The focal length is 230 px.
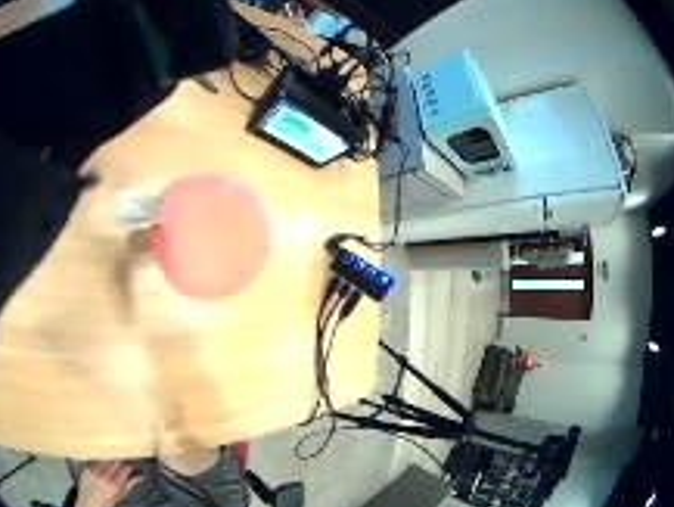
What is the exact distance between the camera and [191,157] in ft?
0.77

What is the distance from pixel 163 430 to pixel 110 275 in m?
0.19

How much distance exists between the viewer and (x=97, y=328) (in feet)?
0.50

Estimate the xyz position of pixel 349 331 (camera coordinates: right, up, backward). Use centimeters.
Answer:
(2.3, -13.1, -38.8)

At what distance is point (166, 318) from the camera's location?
0.20 metres

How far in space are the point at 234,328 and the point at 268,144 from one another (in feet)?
0.83

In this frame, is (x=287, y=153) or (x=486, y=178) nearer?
(x=287, y=153)

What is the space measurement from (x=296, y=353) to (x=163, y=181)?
0.28 metres

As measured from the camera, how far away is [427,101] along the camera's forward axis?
698 millimetres

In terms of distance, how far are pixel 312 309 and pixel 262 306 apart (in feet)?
0.27

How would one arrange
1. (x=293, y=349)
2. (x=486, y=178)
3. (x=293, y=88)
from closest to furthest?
1. (x=293, y=88)
2. (x=293, y=349)
3. (x=486, y=178)

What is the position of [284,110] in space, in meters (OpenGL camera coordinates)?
(-0.056, 0.168, -0.243)

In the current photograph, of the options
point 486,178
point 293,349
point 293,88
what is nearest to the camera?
point 293,88

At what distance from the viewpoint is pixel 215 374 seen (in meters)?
0.23

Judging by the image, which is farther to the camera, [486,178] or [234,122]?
[486,178]

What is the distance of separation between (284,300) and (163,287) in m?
0.16

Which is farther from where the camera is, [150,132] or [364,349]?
[364,349]

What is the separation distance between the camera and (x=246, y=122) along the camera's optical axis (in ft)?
0.94

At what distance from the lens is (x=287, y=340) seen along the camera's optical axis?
1.010 ft

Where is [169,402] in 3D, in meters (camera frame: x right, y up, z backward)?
(-0.185, -0.174, -0.193)

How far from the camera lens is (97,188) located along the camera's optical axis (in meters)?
0.16

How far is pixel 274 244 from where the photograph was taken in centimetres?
30.5

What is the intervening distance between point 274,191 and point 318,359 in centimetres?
25.4
